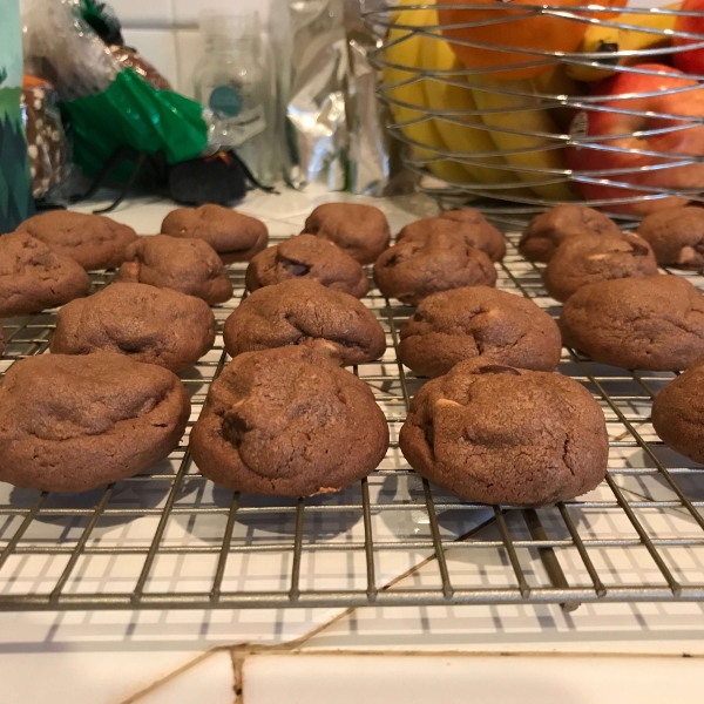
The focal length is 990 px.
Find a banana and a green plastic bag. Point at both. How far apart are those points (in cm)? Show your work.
Banana: pixel (415, 94), depth: about 80.3 cm
Green plastic bag: pixel (135, 123), depth: about 79.8 cm
Difference across the image: about 22.8 cm
Depth difference = 80.3 - 79.8 = 0.5 cm
Distance = sqrt(difference across the image^2 + depth difference^2) = sqrt(22.8^2 + 0.5^2) = 22.8 cm
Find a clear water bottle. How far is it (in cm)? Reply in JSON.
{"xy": [238, 88], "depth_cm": 85.7}
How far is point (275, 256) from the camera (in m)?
0.643
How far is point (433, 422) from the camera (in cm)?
50.8
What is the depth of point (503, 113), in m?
0.736
